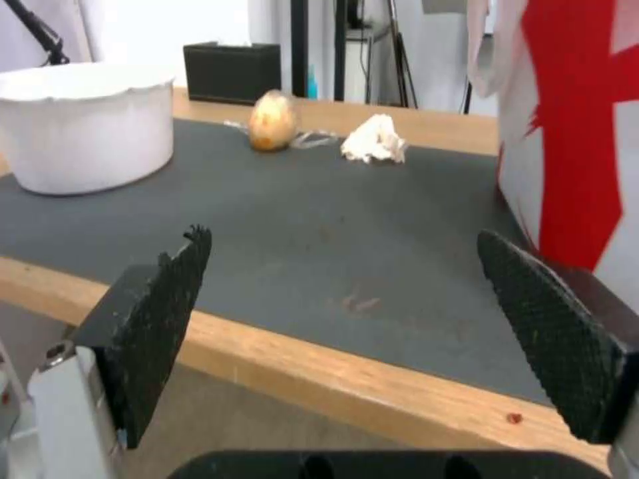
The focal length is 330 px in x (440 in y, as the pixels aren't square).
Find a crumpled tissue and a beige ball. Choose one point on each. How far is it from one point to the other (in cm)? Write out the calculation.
Crumpled tissue: at (375, 139), depth: about 52.1 cm
Beige ball: at (271, 120), depth: about 50.7 cm
Offset across the image: about 16.6 cm
Depth offset = 52.1 - 50.7 = 1.4 cm
Straight-line distance = sqrt(offset across the image^2 + depth offset^2) = sqrt(16.6^2 + 1.4^2) = 16.7 cm
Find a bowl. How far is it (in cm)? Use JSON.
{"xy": [80, 126], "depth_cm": 36.2}
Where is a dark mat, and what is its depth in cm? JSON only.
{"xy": [299, 219], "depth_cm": 36.4}
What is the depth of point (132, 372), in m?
0.075
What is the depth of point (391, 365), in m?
0.229
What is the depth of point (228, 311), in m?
0.261
